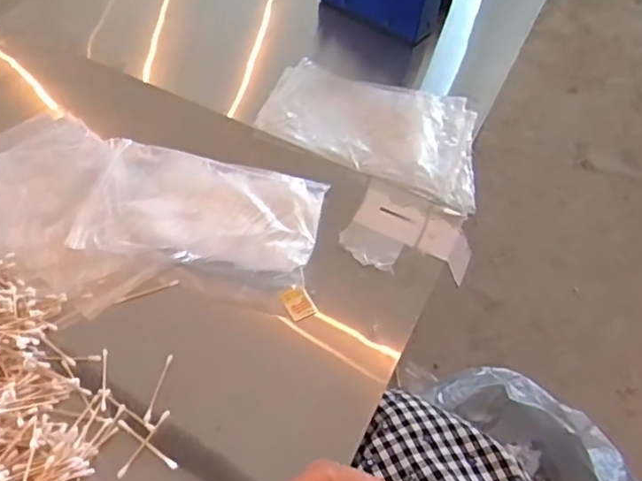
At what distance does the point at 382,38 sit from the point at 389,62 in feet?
0.145

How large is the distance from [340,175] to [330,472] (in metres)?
0.576

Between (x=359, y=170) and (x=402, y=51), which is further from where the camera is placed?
(x=402, y=51)

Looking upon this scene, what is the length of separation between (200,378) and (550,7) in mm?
1877

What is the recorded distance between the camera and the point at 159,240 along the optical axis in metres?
0.653

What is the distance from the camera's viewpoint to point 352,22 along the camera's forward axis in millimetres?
1093

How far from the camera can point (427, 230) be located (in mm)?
749

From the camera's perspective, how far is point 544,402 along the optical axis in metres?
1.048

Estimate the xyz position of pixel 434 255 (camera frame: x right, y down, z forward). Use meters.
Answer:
(0.137, 0.019, 0.720)

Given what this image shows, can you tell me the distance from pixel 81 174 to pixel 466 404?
2.269 ft

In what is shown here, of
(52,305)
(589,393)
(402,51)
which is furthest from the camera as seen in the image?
(589,393)

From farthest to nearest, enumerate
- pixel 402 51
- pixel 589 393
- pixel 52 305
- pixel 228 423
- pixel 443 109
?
pixel 589 393
pixel 402 51
pixel 443 109
pixel 228 423
pixel 52 305

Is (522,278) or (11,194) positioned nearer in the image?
(11,194)

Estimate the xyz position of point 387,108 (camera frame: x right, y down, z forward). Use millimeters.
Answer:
(99, -200, 887)

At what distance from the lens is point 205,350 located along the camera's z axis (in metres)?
0.756

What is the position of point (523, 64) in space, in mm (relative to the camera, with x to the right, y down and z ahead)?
(611, -536, 1825)

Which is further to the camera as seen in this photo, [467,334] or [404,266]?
[467,334]

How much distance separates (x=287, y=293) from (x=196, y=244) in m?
0.119

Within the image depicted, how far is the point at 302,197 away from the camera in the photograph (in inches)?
28.01

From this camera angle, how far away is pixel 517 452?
1028mm

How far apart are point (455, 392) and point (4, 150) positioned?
2.530 ft

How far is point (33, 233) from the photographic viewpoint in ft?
2.161

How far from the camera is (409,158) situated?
813 mm
